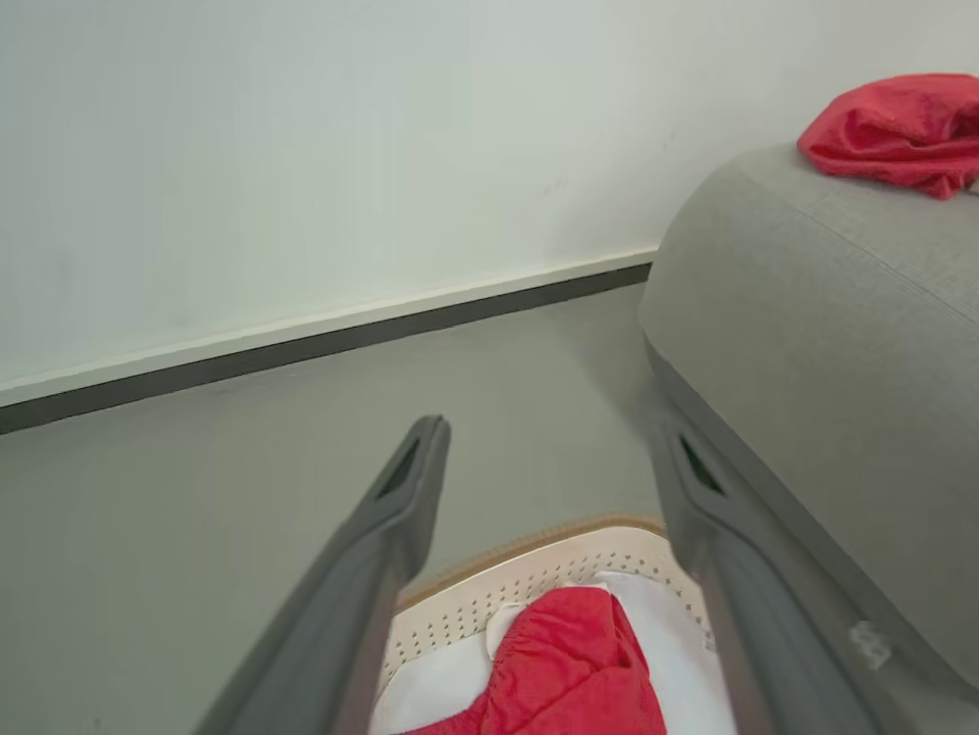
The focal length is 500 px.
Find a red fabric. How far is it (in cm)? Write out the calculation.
Position in the image: (918, 131)
Endpoints: (933, 75), (933, 195)
Size in pixels = 195 - 75 = 120 px
Actual size ~ 10.3 cm
Depth = focal length * actual size / size in pixels = 500 * 10.3 / 120 = 42.9 cm
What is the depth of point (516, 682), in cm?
37.2
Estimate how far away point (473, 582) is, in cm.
37.8
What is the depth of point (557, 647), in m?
0.39
